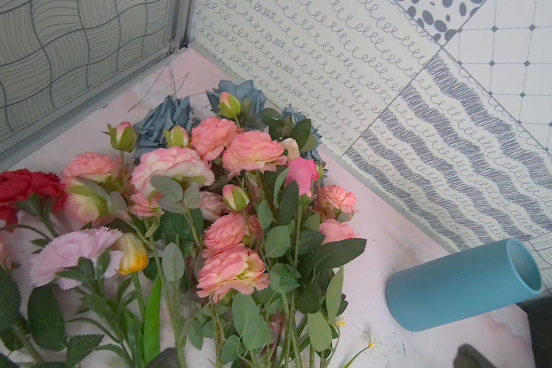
Q: If you removed whichever of the red carnation at (17, 190) or the salmon blooms at (231, 217) is further left in the image, which would remain?
A: the salmon blooms
Q: If you push the salmon blooms at (231, 217) sideways from its left side, as seen from the camera, does it move away from the gripper or toward the gripper?
A: toward the gripper
Q: I want a half-size crop that excludes the red carnation at (17, 190). Which half do I discard, left or right?
A: left
